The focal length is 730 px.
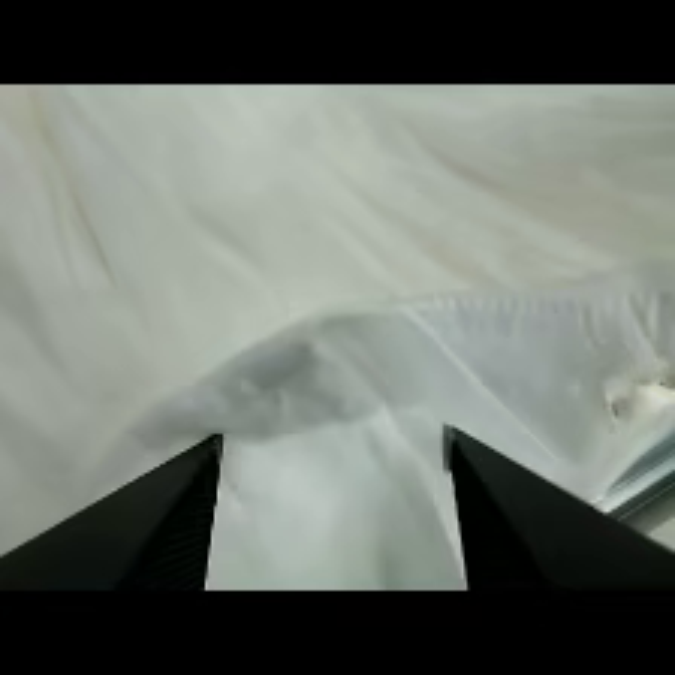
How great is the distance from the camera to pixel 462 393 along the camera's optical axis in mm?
289

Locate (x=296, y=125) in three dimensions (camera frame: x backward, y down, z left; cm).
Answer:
(-24.5, -7.6, 0.6)

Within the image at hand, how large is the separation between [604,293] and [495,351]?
5.2 cm

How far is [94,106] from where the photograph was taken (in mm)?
227

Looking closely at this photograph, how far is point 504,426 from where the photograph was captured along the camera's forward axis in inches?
11.75

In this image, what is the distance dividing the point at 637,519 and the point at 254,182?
228 mm

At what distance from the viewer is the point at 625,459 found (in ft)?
1.05

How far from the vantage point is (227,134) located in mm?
240

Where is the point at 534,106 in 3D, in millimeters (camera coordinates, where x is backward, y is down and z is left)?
(-267, -89, -81)

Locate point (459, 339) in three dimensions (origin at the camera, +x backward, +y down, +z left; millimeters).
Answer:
(-283, -4, -56)

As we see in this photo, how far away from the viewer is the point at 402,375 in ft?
0.91

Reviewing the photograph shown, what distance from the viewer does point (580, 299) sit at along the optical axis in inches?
11.53

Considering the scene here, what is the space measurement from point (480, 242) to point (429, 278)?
0.02m

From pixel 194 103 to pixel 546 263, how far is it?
0.482 feet

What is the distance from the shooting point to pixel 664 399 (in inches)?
12.48

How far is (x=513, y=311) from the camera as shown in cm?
28.6

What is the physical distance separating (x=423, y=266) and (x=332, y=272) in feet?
0.12

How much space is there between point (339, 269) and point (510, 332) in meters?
0.08
